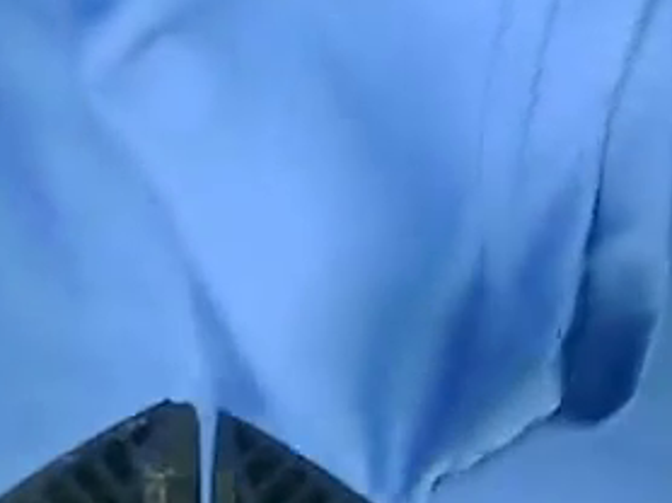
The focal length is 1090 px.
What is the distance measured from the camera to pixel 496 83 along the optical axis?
0.153m

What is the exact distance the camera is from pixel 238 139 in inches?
6.07

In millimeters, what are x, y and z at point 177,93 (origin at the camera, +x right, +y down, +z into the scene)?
(-22, -22, 151)

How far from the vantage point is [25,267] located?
0.568 ft

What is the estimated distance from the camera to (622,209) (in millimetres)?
159

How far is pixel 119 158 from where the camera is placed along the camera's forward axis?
0.159m

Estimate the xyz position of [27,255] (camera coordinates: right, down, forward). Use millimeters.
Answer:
(-49, 1, 172)

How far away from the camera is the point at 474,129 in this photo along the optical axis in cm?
15.6

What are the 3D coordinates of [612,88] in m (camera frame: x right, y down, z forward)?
(0.038, -0.022, 0.152)

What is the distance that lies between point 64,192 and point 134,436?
5.3 centimetres

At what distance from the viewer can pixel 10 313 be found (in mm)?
178

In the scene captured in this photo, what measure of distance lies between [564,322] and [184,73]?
6.7 cm

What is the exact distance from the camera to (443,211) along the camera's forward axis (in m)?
0.160

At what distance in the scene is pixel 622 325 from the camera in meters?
0.164
